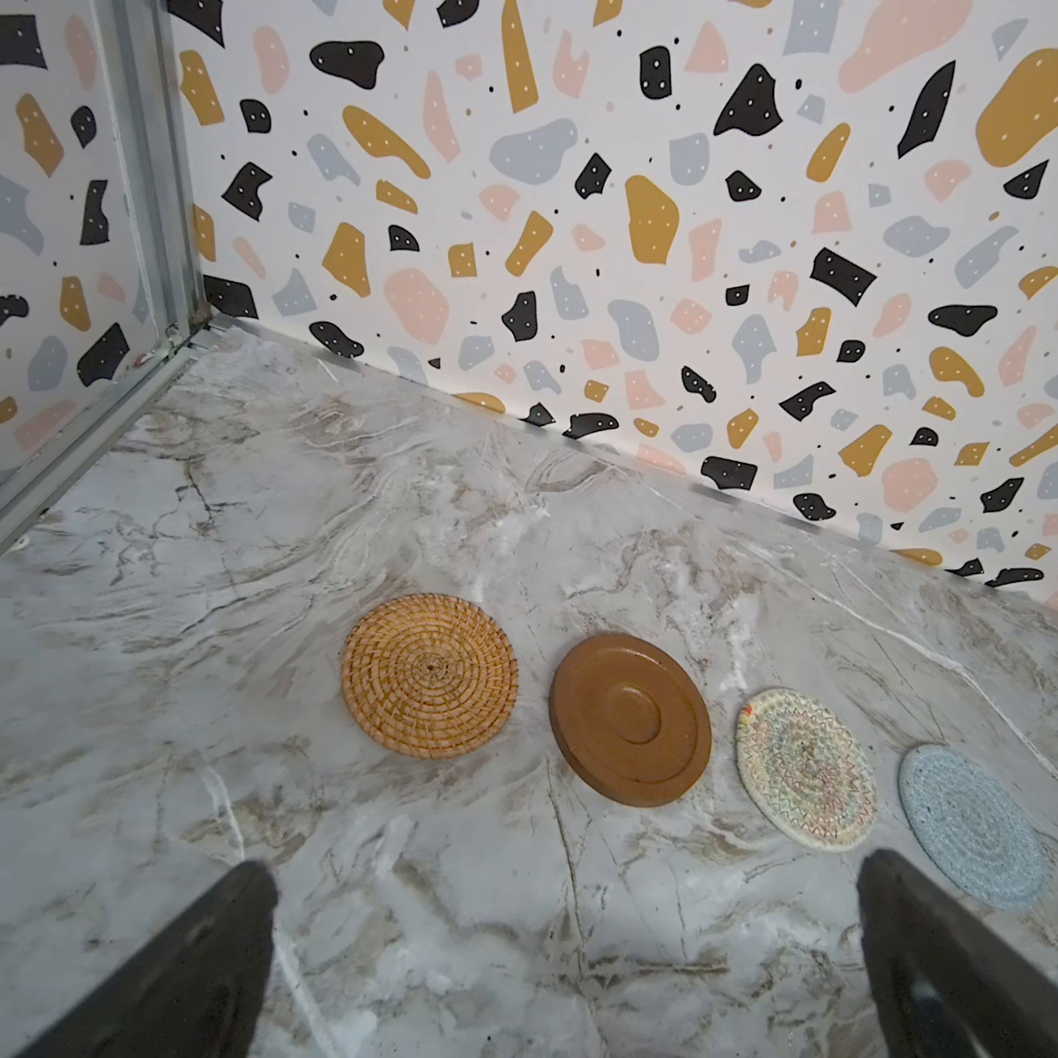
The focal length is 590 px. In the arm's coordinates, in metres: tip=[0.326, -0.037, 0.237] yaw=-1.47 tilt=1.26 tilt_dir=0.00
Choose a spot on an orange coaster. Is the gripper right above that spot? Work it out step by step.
Orange coaster: pixel (428, 676)
Going straight down, the gripper lands: below the picture
Gap right in the picture ≈ -0.012 m
Gap up in the picture ≈ 0.177 m
Picture right, in the arm's axes = (cos(yaw), sin(yaw)) = (cos(-1.47), sin(-1.47)) = (0.101, -0.995)
Picture up, in the arm's axes = (-sin(yaw), cos(yaw)) = (0.995, 0.101)
Move = gap right × picture right + gap up × picture up = -0.012 × (0.101, -0.995) + 0.177 × (0.995, 0.101) = (0.175, 0.030) m
Target = tip + move = (0.326, -0.037) + (0.175, 0.030) = (0.501, -0.007) m
Distance to move = √(0.175² + 0.030²) = 0.178 m
Lined up (within 0.02 m)? 0.178 ≥ 0.02, so no
